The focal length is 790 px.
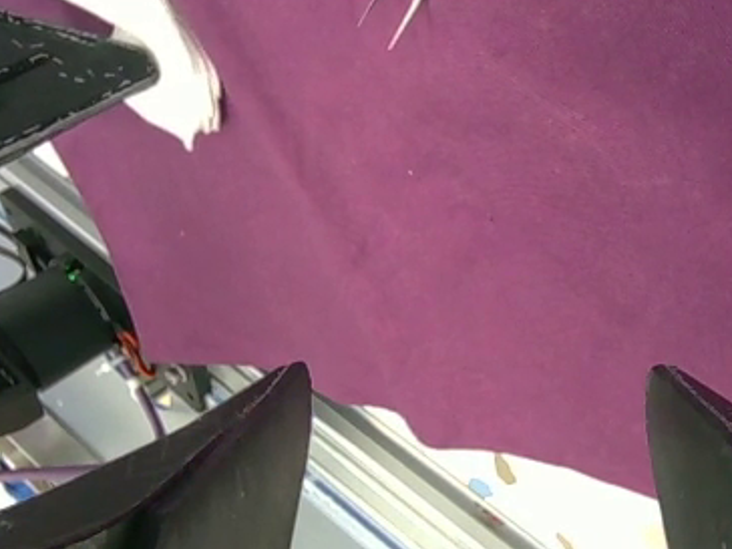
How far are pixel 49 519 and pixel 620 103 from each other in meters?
0.14

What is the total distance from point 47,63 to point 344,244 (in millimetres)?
122

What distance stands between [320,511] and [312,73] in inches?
11.66

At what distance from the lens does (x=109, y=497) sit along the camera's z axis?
0.09 m

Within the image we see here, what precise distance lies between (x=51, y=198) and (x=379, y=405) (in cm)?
29.1

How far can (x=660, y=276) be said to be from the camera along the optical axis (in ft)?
0.63

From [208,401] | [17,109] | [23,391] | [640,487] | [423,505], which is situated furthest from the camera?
[208,401]

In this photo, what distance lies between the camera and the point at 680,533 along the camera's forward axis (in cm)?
11.7

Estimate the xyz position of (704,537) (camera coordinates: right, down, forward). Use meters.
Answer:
(0.047, 0.037, 0.104)

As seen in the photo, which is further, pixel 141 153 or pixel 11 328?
pixel 11 328

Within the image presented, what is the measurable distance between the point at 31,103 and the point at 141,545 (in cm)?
25.3

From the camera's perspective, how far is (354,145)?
0.26 meters

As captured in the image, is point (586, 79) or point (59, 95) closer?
point (586, 79)

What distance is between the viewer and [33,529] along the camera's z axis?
0.253 ft

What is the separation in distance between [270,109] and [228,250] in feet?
0.34

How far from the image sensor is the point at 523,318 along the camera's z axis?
24.2 centimetres

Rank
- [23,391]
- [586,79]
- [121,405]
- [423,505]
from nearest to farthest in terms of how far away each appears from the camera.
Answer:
[586,79] < [423,505] < [23,391] < [121,405]

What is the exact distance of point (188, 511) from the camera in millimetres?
90

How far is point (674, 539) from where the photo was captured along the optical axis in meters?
0.12

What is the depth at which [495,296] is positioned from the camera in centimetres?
24.7

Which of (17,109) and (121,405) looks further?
(121,405)

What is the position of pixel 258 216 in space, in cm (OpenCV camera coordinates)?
(-4.3, -2.4, 33.3)

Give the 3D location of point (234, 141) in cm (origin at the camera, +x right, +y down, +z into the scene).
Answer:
(-5.0, -5.1, 31.6)
